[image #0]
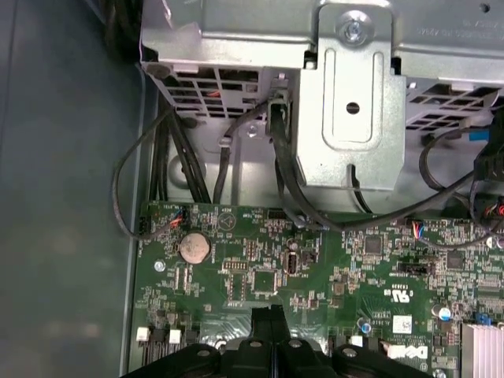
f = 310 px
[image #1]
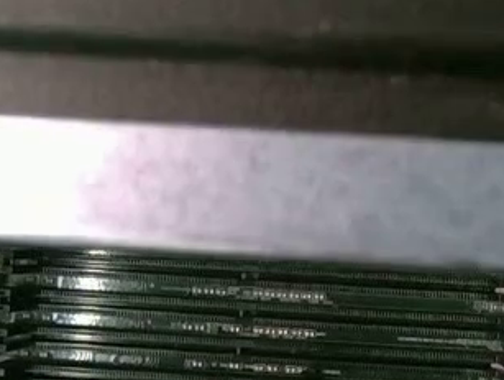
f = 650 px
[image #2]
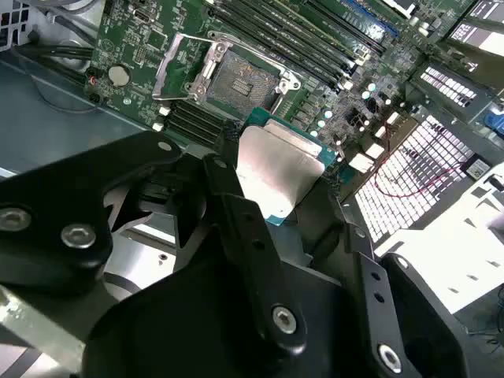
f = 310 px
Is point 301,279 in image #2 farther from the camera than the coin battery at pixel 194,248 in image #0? No.
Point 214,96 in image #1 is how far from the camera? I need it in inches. 1.4
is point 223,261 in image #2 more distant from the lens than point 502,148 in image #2 No.
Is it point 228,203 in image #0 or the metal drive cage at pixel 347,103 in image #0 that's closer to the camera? metal drive cage at pixel 347,103 in image #0
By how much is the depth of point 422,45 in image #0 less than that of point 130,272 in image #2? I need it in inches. 9.9
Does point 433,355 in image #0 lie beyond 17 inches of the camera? No.
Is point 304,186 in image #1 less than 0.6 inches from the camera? No.
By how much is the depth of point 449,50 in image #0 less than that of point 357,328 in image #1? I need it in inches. 1.4
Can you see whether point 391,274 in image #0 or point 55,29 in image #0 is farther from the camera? point 391,274 in image #0
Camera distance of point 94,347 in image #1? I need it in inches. 7.2
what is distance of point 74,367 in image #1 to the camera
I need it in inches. 7.2
